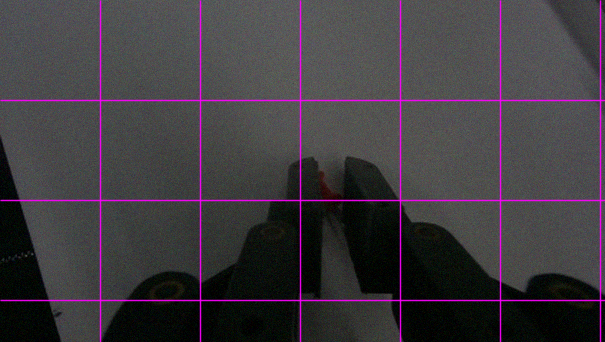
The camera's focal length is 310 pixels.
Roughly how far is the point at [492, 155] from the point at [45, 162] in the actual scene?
168 millimeters
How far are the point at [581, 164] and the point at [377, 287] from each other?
93 millimeters
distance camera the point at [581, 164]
110 millimeters
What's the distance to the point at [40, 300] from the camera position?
112 millimeters
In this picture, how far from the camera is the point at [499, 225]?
108 millimeters
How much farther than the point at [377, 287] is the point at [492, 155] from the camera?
35 millimeters
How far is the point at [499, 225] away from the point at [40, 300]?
167 millimeters
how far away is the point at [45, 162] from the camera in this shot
119 millimeters
